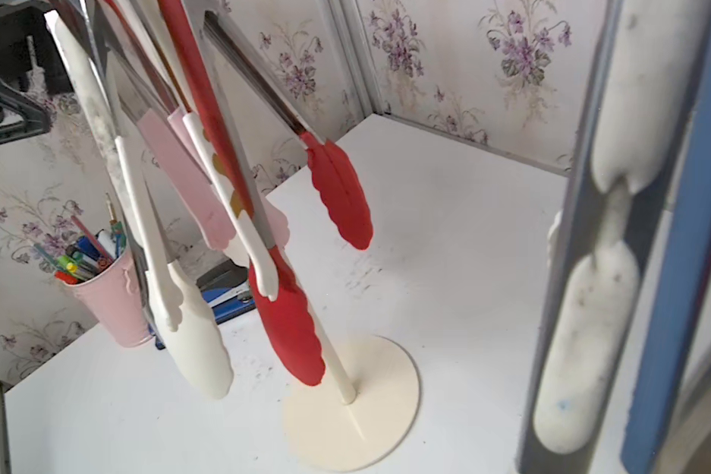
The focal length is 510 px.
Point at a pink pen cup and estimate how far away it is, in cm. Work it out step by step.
Pixel: (112, 293)
Opposite edges: (101, 272), (145, 342)
Apparent size = √((145 − 101)² + (342 − 272)²) = 83 px
Physical size ≈ 10.9 cm
Distance from the camera = focal length × physical size ÷ apparent size = 510 × 10.9 ÷ 83 = 67.0 cm
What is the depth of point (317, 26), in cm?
83.0
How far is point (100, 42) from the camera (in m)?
0.237
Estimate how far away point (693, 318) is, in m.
0.101
